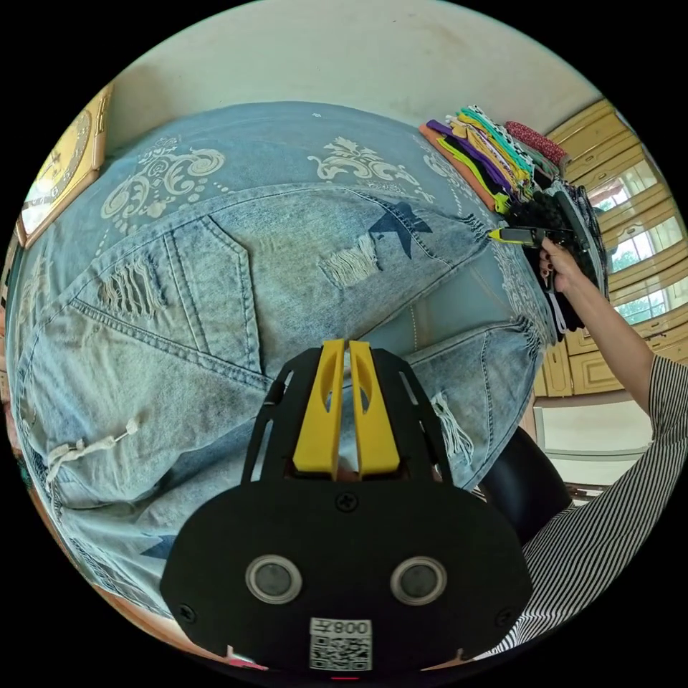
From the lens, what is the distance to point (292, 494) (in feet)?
0.158

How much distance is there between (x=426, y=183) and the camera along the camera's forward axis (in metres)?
0.412

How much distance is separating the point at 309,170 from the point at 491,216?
642 mm

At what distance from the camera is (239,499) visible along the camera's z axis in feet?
0.147

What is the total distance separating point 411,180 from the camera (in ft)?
1.283

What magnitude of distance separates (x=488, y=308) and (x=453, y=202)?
0.343 m

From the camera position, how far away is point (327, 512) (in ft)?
0.146

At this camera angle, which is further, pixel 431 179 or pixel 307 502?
pixel 431 179

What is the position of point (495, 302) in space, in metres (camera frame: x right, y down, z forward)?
(0.354, -0.114, 0.392)

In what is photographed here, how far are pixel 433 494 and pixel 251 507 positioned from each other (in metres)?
0.054

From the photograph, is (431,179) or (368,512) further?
(431,179)

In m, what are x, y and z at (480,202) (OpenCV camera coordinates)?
(0.478, -0.526, 0.502)

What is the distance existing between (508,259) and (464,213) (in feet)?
0.712

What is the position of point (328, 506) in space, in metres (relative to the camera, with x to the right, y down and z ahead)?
(-0.005, 0.043, 0.046)

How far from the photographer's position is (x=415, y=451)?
2.54 inches

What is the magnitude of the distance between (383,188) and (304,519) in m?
0.512

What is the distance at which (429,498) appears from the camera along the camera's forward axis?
4.6 centimetres

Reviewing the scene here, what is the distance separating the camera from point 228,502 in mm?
43

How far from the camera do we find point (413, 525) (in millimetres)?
40
